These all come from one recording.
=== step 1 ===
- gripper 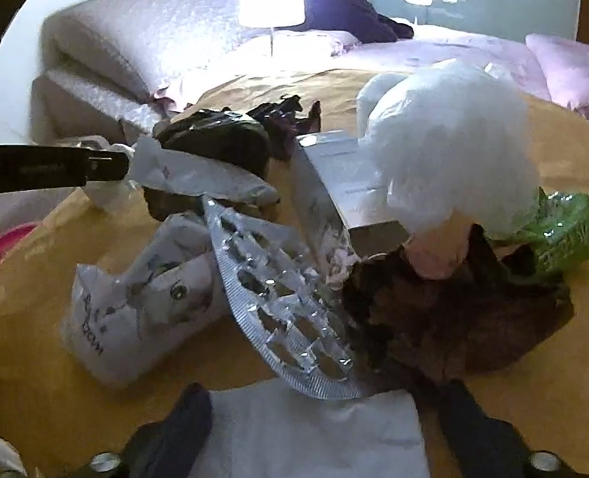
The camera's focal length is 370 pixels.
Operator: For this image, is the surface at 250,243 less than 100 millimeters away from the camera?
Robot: No
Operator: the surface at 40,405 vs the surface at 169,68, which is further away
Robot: surface at 169,68
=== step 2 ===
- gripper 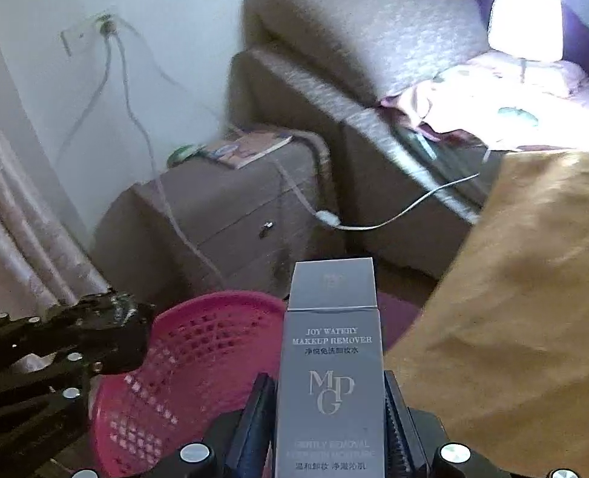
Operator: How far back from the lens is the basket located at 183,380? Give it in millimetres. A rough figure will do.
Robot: 350
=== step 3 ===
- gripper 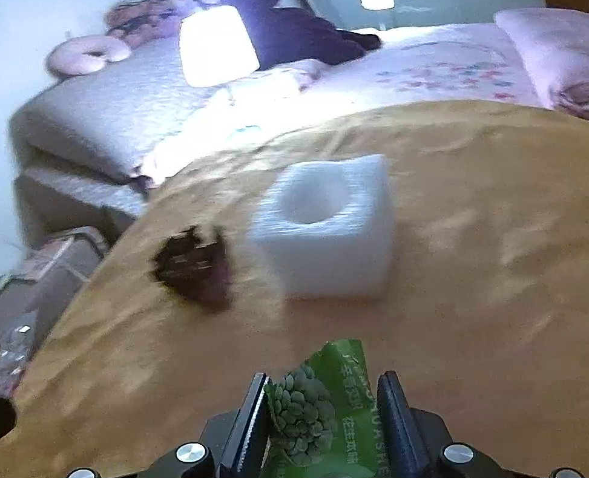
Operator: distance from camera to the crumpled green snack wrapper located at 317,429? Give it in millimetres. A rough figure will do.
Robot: 95
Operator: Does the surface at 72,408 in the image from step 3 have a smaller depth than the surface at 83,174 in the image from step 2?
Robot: Yes
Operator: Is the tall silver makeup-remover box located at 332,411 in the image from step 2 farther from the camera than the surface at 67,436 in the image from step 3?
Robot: No
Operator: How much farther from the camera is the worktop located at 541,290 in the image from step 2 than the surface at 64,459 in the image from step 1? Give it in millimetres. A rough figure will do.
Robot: 79
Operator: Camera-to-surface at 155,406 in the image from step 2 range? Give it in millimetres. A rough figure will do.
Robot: 325
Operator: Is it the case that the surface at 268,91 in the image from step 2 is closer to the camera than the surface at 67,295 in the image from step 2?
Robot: No
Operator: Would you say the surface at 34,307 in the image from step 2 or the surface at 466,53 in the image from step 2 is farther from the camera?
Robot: surface at 466,53 in the image from step 2
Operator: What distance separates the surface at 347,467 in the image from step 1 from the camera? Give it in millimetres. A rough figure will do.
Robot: 91
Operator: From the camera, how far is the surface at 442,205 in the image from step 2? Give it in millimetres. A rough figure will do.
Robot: 789
